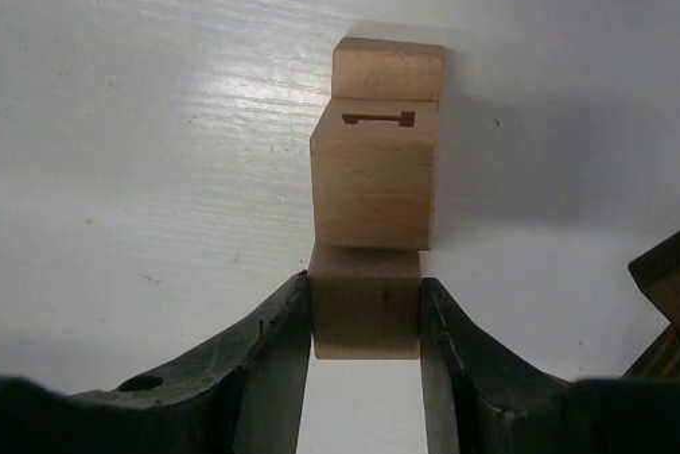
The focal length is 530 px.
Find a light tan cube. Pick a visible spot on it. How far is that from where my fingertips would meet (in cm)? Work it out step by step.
Where the fingertips would meet: at (366, 289), depth ≈ 14.9 cm
Light tan cube: at (372, 146), depth ≈ 12.1 cm
Ahead = object depth − fingertip depth = 12.1 − 14.9 = -2.8 cm
Right of the fingertips ≈ 0.2 cm
Down from the fingertips ≈ -3.6 cm
Total distance = √(ahead² + right² + down²) = √((-2.8)² + 0.2² + (-3.6)²) = 4.6 cm
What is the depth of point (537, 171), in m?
0.168
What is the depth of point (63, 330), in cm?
22.2
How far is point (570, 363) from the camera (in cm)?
20.9
